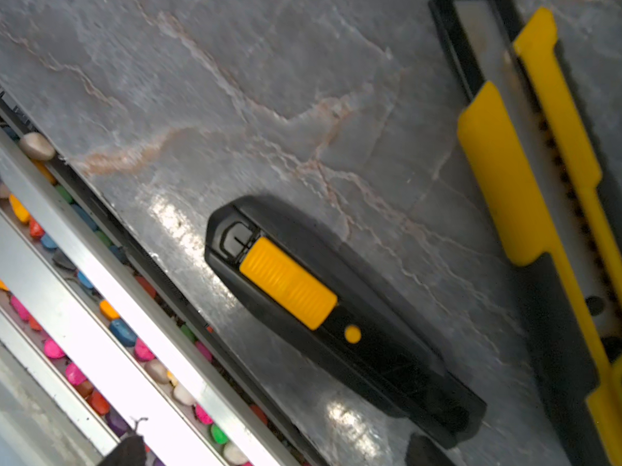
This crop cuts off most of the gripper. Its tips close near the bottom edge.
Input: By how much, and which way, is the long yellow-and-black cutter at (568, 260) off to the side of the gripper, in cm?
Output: Right by 8.6 centimetres
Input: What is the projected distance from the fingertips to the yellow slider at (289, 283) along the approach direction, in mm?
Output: Approx. 34 millimetres
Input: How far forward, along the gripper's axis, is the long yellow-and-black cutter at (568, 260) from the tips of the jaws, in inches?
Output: Approx. 1.2 inches
